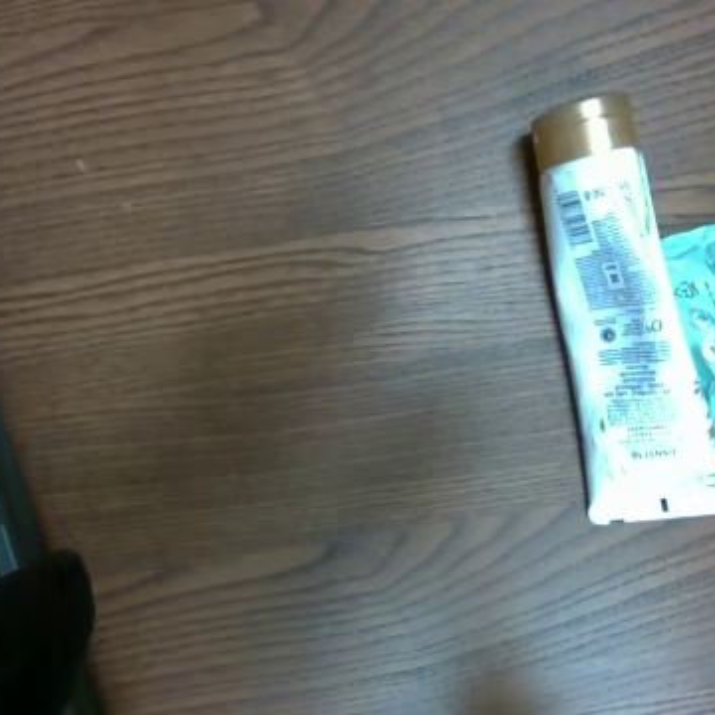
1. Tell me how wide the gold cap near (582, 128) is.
Around 1.0 inches across.
